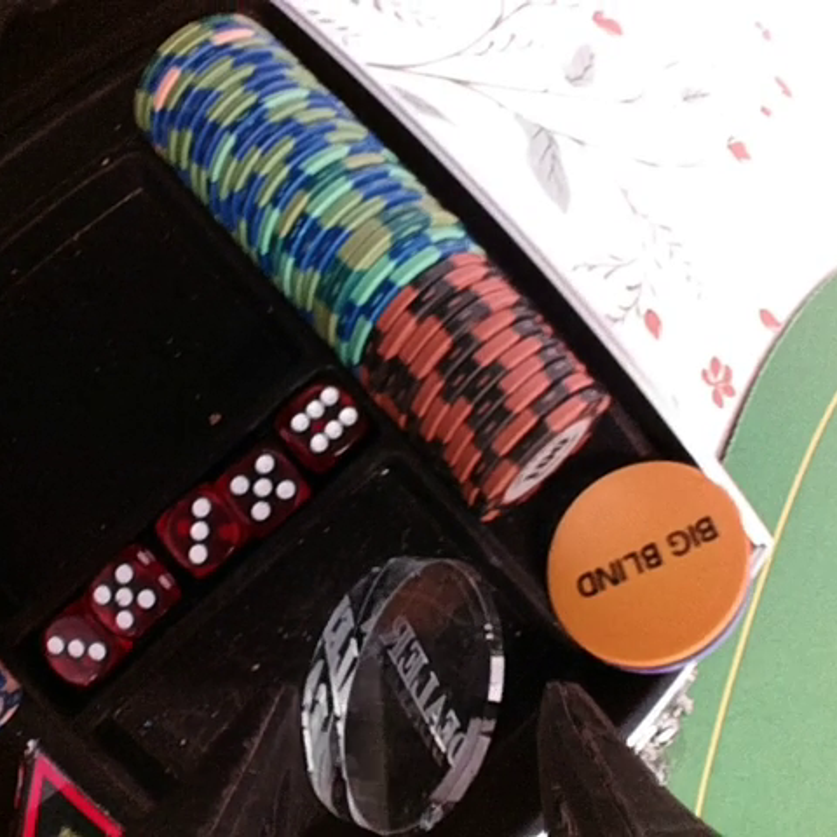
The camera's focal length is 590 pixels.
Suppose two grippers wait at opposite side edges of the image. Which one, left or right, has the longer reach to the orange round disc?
Left.

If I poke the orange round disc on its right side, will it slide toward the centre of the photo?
Yes.

